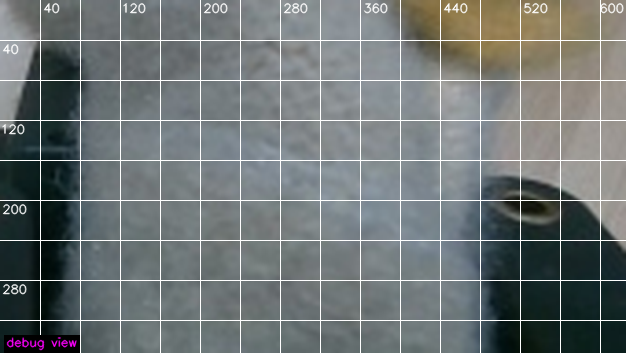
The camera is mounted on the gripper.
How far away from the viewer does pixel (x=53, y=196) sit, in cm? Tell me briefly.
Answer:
About 8.7 centimetres.
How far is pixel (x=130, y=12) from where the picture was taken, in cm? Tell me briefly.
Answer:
About 7.3 centimetres.
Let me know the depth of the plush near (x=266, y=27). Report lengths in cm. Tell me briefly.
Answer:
6.7 centimetres from the camera.
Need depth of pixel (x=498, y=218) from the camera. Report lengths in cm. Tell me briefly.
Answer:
Looks like 8.6 centimetres.
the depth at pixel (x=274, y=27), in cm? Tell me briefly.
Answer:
The depth is 6.7 centimetres.
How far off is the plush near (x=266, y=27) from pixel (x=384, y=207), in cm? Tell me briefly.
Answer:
Somewhere around 1.7 centimetres.
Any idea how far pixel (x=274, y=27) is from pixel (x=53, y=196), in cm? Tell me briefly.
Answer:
I get 3.6 centimetres.
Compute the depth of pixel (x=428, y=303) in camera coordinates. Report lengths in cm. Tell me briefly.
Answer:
It's 6.8 centimetres away.
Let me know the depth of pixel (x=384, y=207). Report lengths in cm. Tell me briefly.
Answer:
Estimated at 6.7 centimetres.
